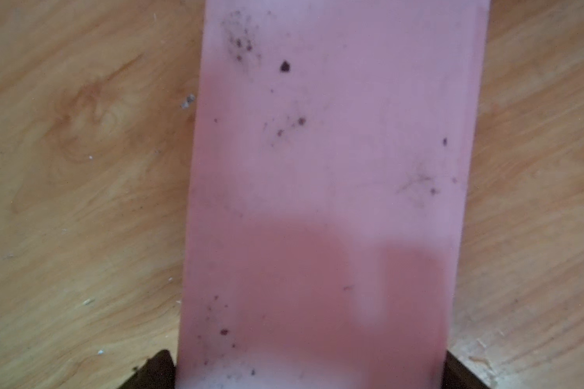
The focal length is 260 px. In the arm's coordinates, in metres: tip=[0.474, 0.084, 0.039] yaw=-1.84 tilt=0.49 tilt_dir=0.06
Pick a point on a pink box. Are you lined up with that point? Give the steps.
Pink box: at (321, 166)
Spot straight below the gripper: (299, 360)
Error right in the picture ≈ 0.010 m
Error up in the picture ≈ 0.062 m
Picture right, in the arm's axes = (cos(yaw), sin(yaw)) = (cos(-1.84), sin(-1.84)) = (-0.266, -0.964)
Picture up, in the arm's axes = (-sin(yaw), cos(yaw)) = (0.964, -0.266)
Move = error right × picture right + error up × picture up = 0.010 × (-0.266, -0.964) + 0.062 × (0.964, -0.266) = (0.057, -0.026) m
Goal = tip + move = (0.474, 0.084) + (0.057, -0.026) = (0.531, 0.058) m
Length of the move = √(0.057² + (-0.026)²) = 0.063 m
Lined up (within 0.02 m)? 0.063 ≥ 0.02, so no
